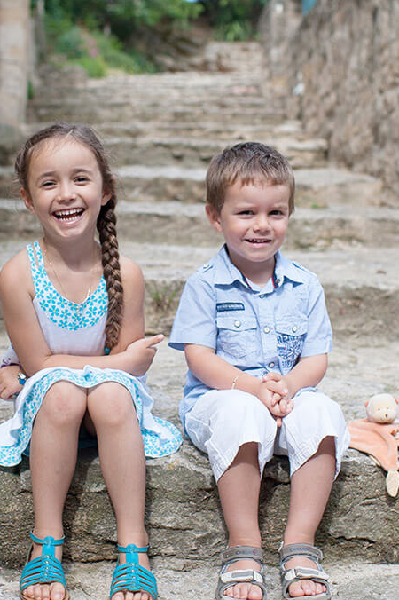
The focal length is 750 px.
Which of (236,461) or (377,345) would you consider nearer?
(236,461)

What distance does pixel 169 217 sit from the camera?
361cm

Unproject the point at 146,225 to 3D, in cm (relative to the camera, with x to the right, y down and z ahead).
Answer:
(-26, -37, 364)

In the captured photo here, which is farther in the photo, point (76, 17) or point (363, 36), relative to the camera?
point (76, 17)

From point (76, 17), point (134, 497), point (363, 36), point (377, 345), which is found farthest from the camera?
point (76, 17)

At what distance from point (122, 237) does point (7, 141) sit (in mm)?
2133

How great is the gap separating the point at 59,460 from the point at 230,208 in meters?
0.69

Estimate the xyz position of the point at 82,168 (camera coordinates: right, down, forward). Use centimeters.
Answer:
(-27, -30, 170)

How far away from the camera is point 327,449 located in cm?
163

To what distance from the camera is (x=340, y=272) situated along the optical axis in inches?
119

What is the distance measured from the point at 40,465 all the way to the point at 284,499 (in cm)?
54

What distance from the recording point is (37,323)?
1704 millimetres

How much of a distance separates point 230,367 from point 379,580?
0.54m

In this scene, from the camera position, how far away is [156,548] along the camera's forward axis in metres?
1.70

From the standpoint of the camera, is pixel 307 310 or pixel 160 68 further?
pixel 160 68

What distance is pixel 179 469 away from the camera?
169 centimetres

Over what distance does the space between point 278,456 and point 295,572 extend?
0.26 m

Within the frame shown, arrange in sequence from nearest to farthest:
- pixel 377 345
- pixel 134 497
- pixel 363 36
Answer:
pixel 134 497, pixel 377 345, pixel 363 36

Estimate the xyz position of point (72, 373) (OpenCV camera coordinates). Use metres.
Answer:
(-0.27, 0.15, 1.60)

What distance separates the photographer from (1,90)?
741 cm

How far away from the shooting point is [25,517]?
1.66 m

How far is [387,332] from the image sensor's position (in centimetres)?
284

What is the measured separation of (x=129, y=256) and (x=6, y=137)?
3006mm
